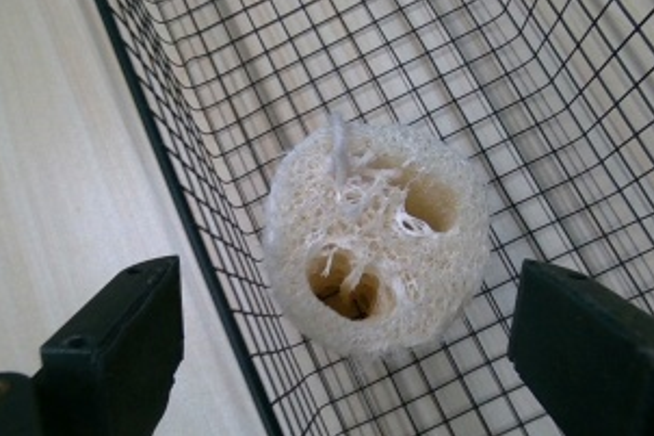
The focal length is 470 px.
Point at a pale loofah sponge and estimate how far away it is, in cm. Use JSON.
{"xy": [375, 237], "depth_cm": 12.2}
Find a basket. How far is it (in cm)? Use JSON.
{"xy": [577, 85], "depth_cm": 18.2}
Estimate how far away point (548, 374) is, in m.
0.09
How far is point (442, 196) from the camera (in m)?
0.12
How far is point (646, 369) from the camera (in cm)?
6.4
